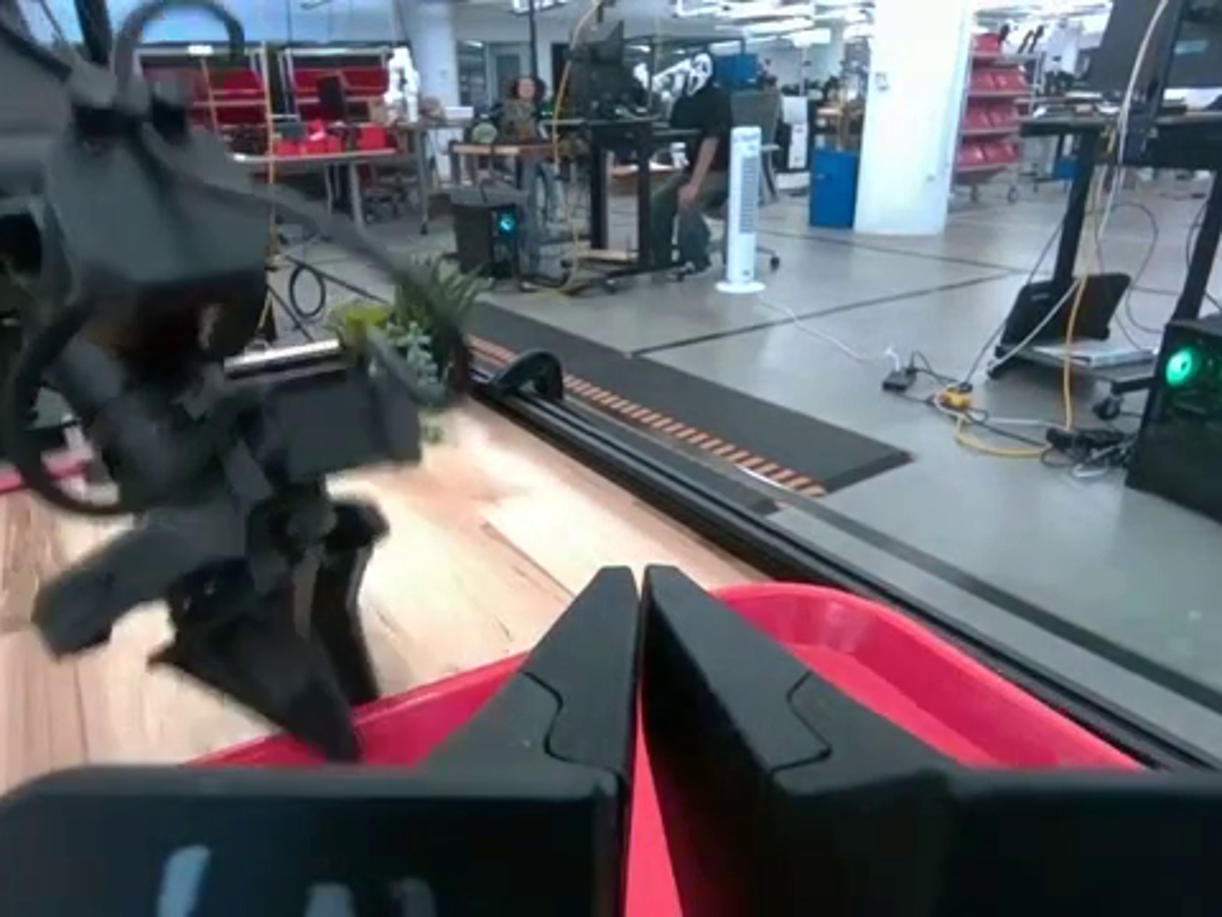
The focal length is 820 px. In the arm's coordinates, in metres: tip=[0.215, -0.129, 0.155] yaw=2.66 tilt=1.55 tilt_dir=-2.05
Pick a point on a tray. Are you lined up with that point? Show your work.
Tray: pixel (859, 668)
Going straight down, the gripper lands: below the image
Gap right in the image ≈ 0.120 m
Gap up in the image ≈ 0.211 m
Image right, in the arm's axes = (cos(yaw), sin(yaw)) = (cos(2.66), sin(2.66)) = (-0.886, 0.463)
Image up, in the arm's axes = (-sin(yaw), cos(yaw)) = (-0.463, -0.886)
Move = gap right × image right + gap up × image up = 0.120 × (-0.886, 0.463) + 0.211 × (-0.463, -0.886) = (-0.204, -0.131) m
New position = tip + move = (0.215, -0.129) + (-0.204, -0.131) = (0.011, -0.260) m
Length of the move = √((-0.204)² + (-0.131)²) = 0.242 m
Lined up (within 0.02 m)? 0.242 ≥ 0.02, so no
